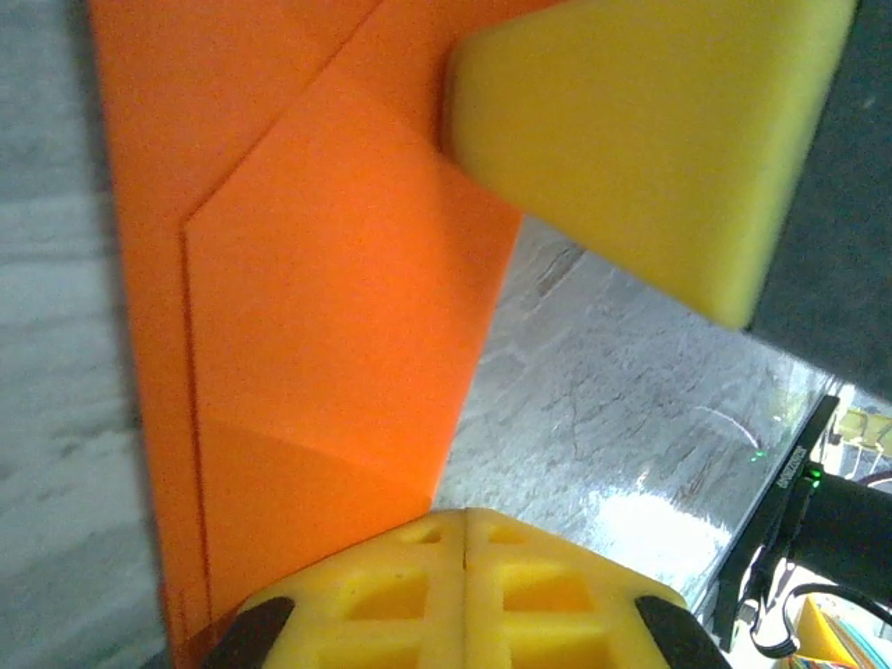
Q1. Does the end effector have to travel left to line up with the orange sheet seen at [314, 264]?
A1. Yes.

